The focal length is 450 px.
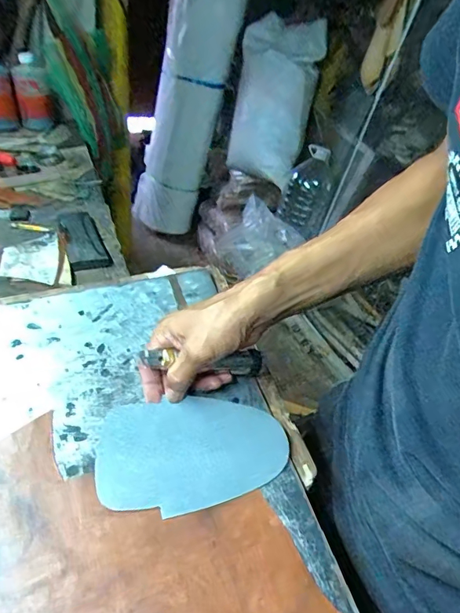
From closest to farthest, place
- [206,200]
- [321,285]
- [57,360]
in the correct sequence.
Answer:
[321,285], [57,360], [206,200]

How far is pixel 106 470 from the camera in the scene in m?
0.376

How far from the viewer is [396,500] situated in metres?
0.317

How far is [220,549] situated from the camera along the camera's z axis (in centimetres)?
34.3

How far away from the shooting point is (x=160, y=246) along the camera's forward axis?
2.198 m

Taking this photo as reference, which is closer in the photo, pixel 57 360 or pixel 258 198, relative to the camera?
pixel 57 360

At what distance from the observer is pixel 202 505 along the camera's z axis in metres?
0.367

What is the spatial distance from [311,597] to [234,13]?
2.398 meters

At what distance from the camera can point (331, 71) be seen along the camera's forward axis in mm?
1755

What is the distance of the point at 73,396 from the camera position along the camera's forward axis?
43.7 centimetres

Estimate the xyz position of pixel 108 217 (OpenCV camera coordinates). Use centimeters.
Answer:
(-20.1, -14.7, 74.2)

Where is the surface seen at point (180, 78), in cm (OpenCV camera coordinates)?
(-22.0, -102.0, 201.4)

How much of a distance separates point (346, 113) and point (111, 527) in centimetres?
180.5

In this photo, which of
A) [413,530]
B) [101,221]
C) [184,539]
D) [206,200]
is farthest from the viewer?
[206,200]

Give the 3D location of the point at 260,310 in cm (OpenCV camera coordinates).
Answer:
(2.7, 0.3, 39.6)

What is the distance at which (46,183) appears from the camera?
849 mm

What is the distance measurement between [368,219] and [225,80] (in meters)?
2.161

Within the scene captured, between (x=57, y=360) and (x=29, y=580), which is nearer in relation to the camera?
(x=29, y=580)

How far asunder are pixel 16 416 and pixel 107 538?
154 mm

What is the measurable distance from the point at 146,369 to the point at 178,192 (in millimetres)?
2190

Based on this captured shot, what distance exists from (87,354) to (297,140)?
183.5 centimetres

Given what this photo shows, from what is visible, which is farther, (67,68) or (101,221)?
(67,68)

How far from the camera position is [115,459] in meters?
0.384
